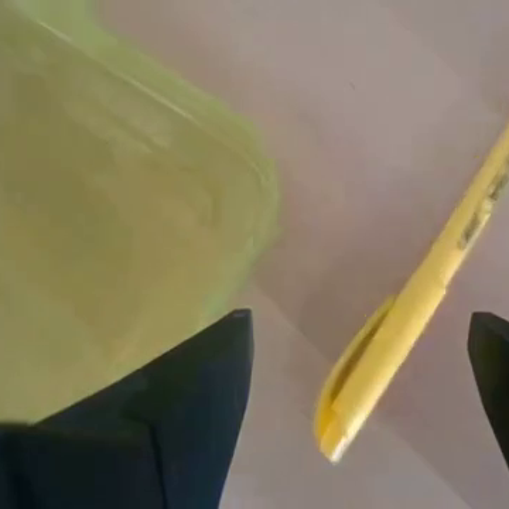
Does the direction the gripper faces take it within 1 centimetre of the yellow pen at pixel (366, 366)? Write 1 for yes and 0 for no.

0

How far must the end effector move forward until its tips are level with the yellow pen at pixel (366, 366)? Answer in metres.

0.023 metres

